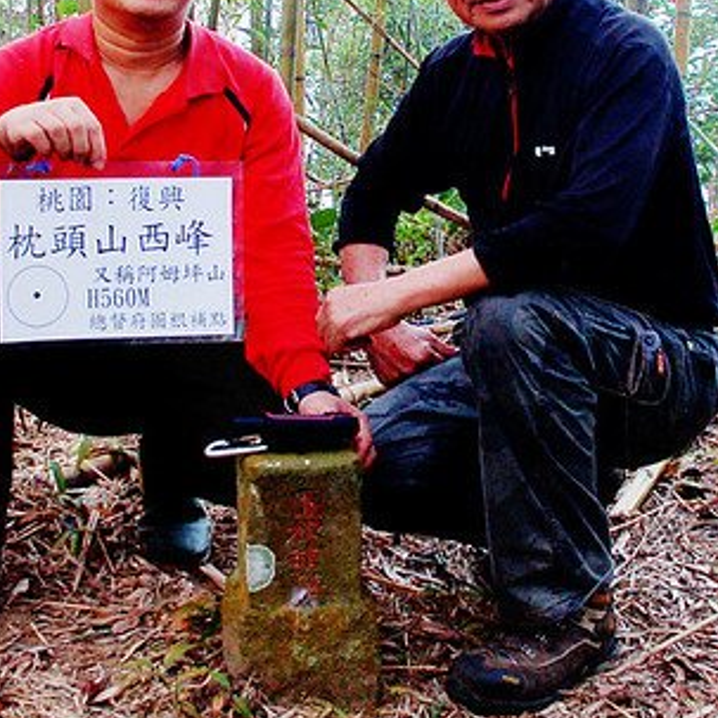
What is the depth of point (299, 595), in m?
1.540
